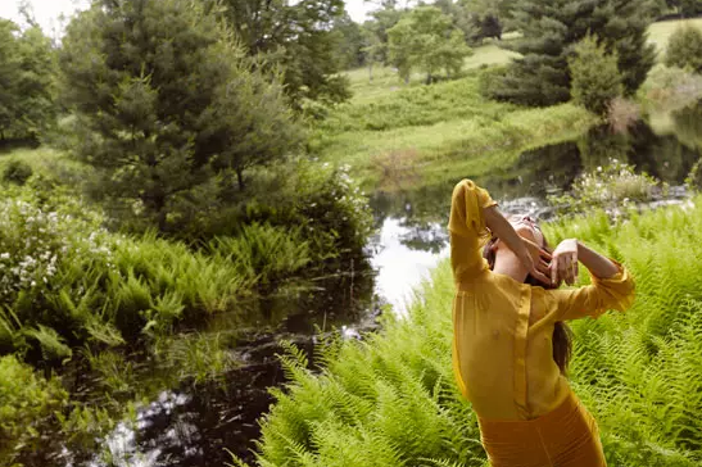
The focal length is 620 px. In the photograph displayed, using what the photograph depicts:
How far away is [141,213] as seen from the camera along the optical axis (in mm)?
14233

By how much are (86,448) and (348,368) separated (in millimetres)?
3648

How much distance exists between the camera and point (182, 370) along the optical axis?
940 centimetres

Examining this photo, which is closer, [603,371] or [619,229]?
[603,371]

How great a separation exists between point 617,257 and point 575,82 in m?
37.5

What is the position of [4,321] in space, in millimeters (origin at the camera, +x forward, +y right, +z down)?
(10052, -5744, 1457)

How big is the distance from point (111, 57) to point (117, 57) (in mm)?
135

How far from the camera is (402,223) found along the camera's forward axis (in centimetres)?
1956

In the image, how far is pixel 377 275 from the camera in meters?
13.9

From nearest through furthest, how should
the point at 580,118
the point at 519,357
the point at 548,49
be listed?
the point at 519,357, the point at 580,118, the point at 548,49

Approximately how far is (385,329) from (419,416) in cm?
422

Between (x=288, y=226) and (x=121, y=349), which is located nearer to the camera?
(x=121, y=349)

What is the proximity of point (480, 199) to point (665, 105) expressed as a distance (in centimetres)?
4664

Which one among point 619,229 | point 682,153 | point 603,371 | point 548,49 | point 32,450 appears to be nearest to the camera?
point 603,371

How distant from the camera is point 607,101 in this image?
40861 millimetres

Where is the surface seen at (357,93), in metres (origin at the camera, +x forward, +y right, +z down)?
(63.83, 0.58, -14.18)

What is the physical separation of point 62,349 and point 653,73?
5300 centimetres

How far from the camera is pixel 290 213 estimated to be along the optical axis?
15.3 m

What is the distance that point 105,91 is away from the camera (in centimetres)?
1303

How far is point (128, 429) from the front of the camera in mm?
7768

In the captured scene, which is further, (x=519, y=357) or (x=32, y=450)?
(x=32, y=450)

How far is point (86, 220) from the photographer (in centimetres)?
1469

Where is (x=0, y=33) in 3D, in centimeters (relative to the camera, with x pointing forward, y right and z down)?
(4964, -2811, -1596)
